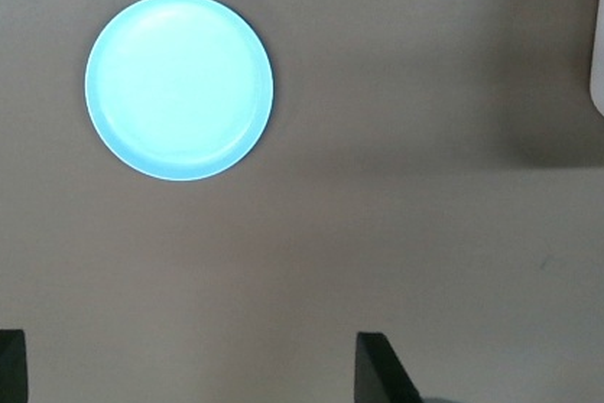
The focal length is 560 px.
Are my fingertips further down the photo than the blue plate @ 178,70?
Yes.
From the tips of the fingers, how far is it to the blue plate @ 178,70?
It measures 42.5 cm.
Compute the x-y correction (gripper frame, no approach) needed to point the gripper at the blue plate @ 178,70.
It's 3.8 cm to the left and 10.9 cm up.
